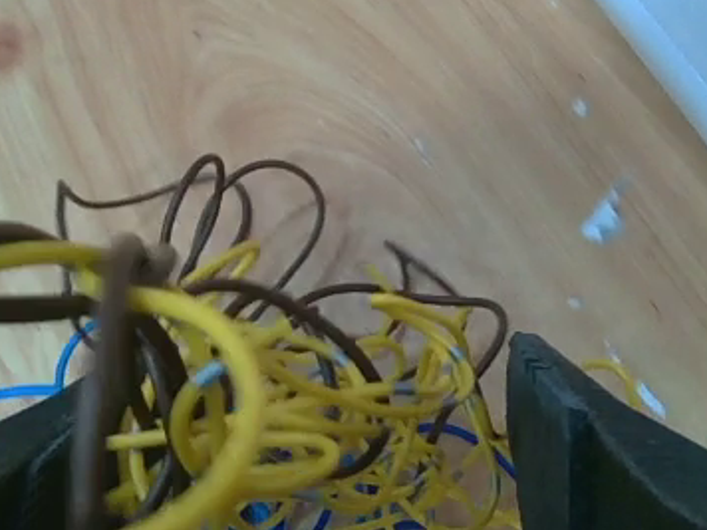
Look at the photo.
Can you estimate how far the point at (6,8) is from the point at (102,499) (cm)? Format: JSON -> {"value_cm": 19}
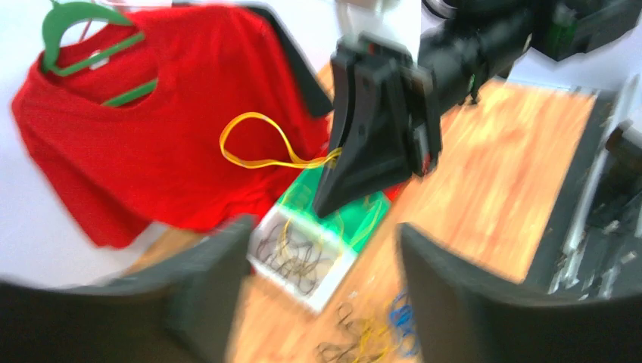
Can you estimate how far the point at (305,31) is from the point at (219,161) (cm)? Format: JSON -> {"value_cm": 50}
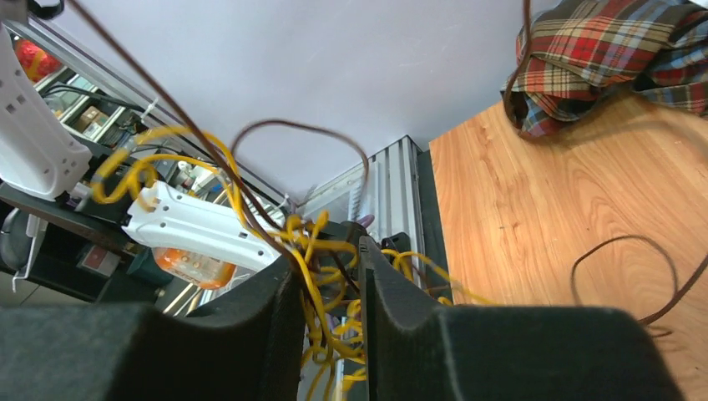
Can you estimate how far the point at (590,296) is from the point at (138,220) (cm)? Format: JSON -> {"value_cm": 43}
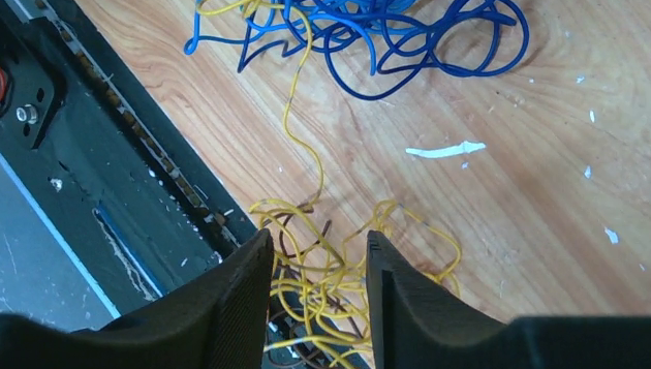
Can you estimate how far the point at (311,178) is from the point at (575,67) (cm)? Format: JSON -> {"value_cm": 12}
